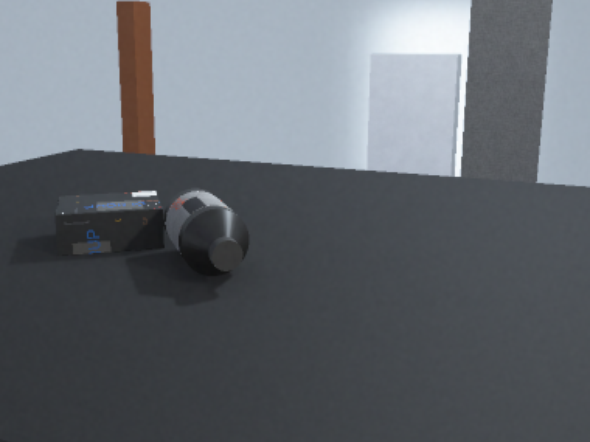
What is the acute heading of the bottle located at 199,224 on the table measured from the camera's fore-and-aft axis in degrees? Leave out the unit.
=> 21
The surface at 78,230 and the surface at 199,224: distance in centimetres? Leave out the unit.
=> 16.7
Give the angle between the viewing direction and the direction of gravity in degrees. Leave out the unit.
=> 75
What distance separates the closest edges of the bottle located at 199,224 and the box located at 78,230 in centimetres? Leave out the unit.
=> 0.8
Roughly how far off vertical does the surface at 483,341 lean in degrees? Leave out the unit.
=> 90
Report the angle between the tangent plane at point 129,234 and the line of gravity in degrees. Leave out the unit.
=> 0
